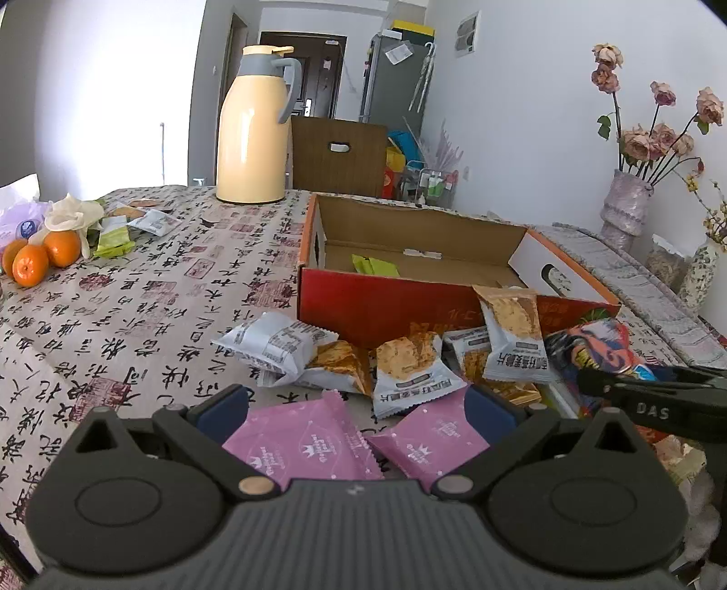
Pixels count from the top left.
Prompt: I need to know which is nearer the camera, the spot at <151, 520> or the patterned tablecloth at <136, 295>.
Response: The spot at <151, 520>.

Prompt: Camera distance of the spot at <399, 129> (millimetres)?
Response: About 2821 millimetres.

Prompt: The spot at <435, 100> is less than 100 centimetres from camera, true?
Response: Nope.

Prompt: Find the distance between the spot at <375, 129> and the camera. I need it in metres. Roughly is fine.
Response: About 1.20 metres.

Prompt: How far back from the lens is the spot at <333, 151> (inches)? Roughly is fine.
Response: About 46 inches.

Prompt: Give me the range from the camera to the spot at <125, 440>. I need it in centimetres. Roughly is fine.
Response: About 6 centimetres.

